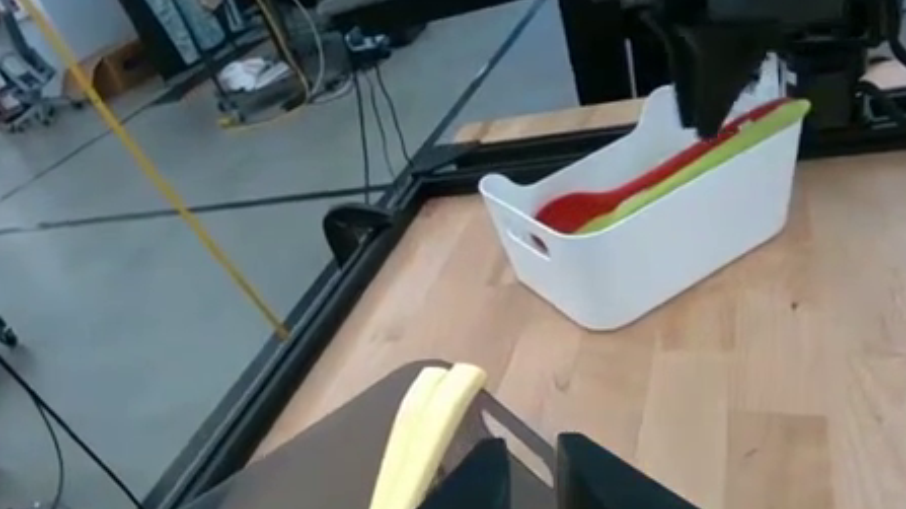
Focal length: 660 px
To reach the red spoon @ (568, 211), the hand has to go right.
The z-distance from the camera to the red spoon @ (568, 211) is 49 cm.
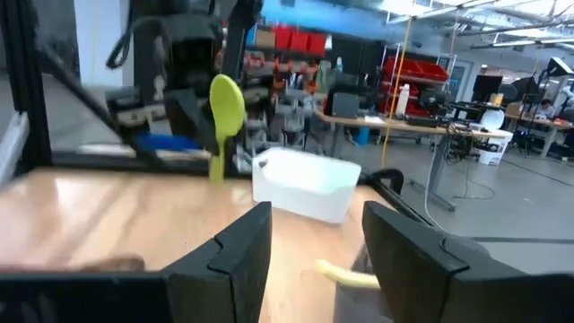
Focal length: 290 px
To reach the green spoon @ (226, 97), the hand has to go left.
The z-distance from the camera to the green spoon @ (226, 97) is 25 cm.
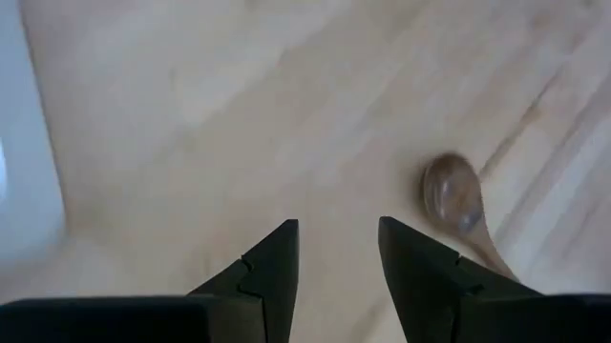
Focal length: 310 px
To reach the brown wooden spoon @ (451, 181), the hand has to go right.
The z-distance from the camera to the brown wooden spoon @ (451, 181) is 25 cm.
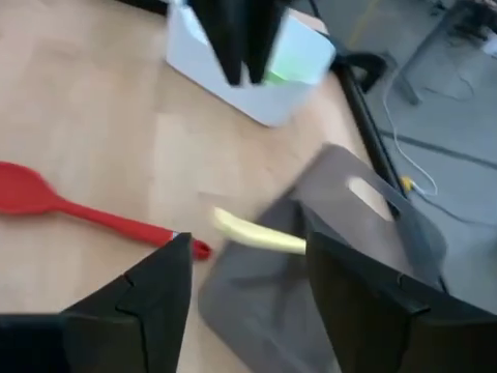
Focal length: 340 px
To reach the white bin @ (268, 102), the hand has to go right.
The z-distance from the camera to the white bin @ (268, 102) is 39 cm.
